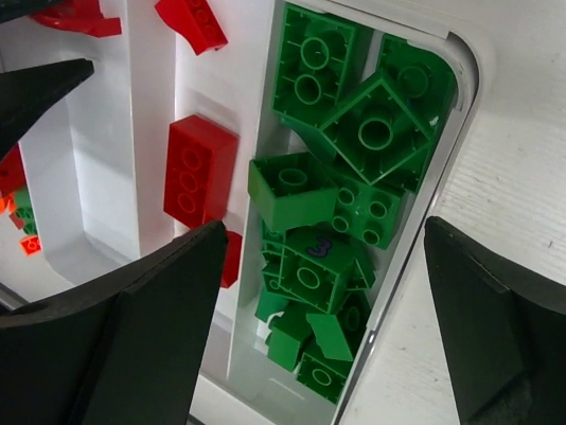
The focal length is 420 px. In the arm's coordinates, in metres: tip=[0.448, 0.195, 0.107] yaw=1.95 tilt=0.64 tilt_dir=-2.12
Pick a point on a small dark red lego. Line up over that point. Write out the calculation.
Small dark red lego: pixel (184, 11)
Going straight down, the gripper lands at: (369, 182)
Offset right in the picture ~ -0.095 m
Offset up in the picture ~ 0.073 m
Picture right, in the arm's axes = (cos(yaw), sin(yaw)) = (cos(1.95), sin(1.95)) = (-0.370, 0.929)
Picture up, in the arm's axes = (-sin(yaw), cos(yaw)) = (-0.929, -0.370)
Move = offset right * picture right + offset up * picture up = -0.095 * (-0.370, 0.929) + 0.073 * (-0.929, -0.370) = (-0.033, -0.115) m
Goal = tip + move = (0.448, 0.195) + (-0.033, -0.115) = (0.415, 0.080) m
Distance to move = sqrt((-0.033)**2 + (-0.115)**2) = 0.120 m
Lined up already (within 0.02 m)? 0.120 >= 0.02, so no
